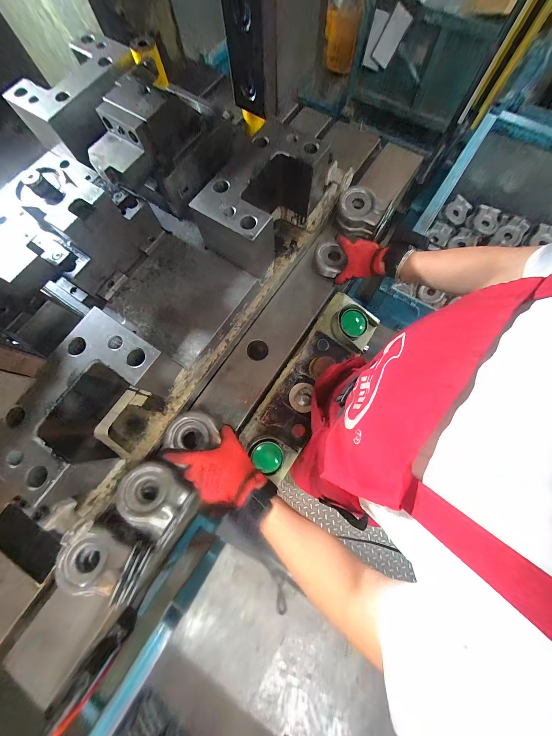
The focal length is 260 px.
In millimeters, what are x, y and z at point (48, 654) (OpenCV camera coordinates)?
(-423, 534, 475)

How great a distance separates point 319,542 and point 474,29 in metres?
1.574

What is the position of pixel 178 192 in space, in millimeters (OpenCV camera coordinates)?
(-187, -338, 492)

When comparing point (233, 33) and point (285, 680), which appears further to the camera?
point (285, 680)

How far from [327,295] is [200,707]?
122.2 cm

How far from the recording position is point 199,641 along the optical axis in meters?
0.752

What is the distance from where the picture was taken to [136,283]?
49.5 centimetres

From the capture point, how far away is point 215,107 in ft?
1.595

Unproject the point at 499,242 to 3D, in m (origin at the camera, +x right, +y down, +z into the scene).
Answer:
(0.835, -0.469, 0.952)

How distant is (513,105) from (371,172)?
31.77 inches

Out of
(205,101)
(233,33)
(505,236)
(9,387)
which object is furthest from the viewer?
(505,236)

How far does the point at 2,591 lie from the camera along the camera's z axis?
0.475 m

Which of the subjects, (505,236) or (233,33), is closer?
(233,33)

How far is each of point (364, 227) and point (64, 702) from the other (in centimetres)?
116.1

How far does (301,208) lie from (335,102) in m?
1.192

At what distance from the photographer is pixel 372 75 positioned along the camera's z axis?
1002 mm

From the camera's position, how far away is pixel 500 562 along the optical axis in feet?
0.446

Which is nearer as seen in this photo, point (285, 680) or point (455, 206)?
point (285, 680)

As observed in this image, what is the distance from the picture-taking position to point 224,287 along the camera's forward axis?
49.3 cm

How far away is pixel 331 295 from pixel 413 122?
122.2 cm

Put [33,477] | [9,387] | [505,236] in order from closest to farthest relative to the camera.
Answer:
[9,387] < [33,477] < [505,236]

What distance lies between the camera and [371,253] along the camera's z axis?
0.534m

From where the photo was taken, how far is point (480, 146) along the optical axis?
0.797 metres
